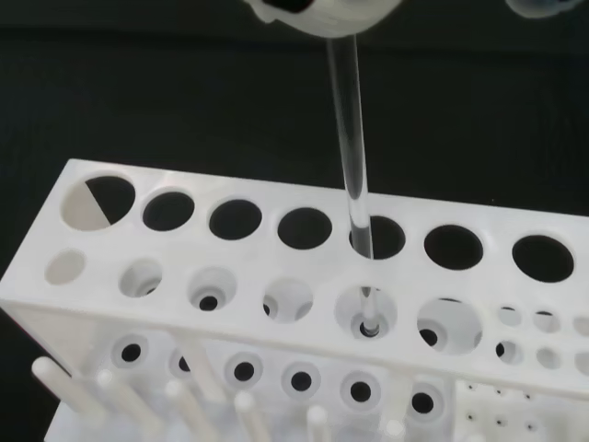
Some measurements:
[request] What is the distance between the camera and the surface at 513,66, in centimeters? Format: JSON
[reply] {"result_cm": 39.3}
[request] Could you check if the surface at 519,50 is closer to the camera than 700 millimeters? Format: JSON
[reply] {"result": true}
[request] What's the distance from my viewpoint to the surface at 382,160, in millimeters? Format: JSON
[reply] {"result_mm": 351}
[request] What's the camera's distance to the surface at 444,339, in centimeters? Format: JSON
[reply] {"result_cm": 27.8}
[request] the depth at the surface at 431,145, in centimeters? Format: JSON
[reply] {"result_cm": 35.6}
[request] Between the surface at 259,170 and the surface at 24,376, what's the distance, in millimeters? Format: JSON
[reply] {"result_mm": 171}
